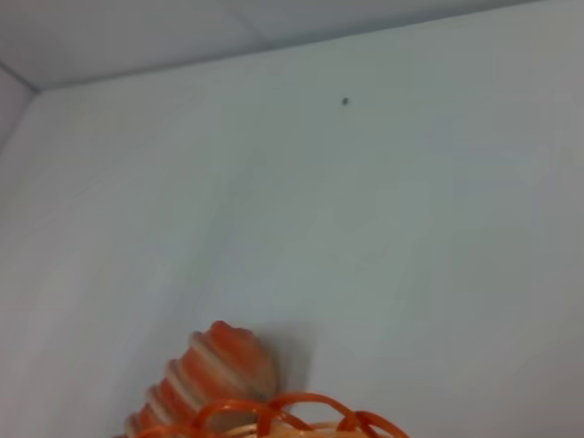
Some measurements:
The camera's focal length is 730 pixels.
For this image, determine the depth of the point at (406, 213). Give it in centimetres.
Roughly 39.1 centimetres
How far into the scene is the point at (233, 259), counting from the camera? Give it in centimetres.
Roughly 47.3 centimetres
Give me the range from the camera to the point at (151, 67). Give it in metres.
Roughly 0.698 metres
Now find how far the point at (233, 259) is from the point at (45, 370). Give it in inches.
Roughly 7.5 inches
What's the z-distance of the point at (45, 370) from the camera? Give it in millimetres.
Roughly 557 millimetres
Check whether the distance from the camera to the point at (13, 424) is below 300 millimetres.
No
